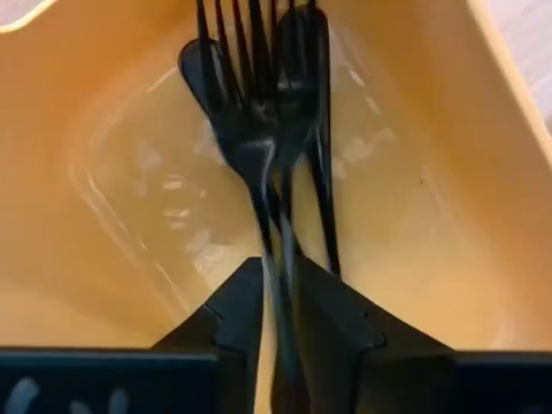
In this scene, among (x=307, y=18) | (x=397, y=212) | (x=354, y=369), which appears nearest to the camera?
(x=354, y=369)

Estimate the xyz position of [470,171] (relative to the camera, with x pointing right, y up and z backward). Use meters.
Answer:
(0.075, 0.013, -0.149)

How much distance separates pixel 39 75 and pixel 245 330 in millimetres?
126

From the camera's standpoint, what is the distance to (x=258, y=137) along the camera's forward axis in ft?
0.42

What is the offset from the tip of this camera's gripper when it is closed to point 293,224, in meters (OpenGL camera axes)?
(0.005, 0.013, -0.033)

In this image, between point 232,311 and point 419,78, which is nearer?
point 232,311

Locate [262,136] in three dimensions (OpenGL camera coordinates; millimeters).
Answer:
(-5, 24, -128)

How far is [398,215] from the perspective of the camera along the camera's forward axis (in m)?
0.15

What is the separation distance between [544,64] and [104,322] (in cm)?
19.6

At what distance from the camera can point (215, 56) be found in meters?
0.13

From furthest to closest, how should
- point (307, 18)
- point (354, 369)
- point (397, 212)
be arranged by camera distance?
1. point (397, 212)
2. point (307, 18)
3. point (354, 369)

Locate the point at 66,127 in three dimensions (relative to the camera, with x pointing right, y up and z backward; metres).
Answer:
(-0.079, 0.030, -0.134)

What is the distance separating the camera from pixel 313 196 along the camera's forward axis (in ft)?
0.47

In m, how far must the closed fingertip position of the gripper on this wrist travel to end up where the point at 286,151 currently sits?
0.04

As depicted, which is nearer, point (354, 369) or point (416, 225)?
point (354, 369)

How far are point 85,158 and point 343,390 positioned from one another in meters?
0.12

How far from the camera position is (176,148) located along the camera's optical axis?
0.14 m

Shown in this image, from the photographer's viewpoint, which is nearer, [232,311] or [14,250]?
[232,311]

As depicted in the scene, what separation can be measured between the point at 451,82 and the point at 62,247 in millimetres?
162

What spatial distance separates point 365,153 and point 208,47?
68 millimetres

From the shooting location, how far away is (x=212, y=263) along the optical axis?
148mm

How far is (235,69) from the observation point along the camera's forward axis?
127mm

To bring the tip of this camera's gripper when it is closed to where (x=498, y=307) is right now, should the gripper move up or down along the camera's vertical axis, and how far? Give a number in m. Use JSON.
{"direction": "down", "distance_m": 0.022}

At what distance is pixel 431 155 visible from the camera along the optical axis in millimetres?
146

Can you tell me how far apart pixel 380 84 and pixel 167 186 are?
88 millimetres

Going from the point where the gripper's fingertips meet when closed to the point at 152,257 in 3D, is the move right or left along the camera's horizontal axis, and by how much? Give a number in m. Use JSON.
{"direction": "left", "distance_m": 0.051}

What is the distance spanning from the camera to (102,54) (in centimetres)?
13.0
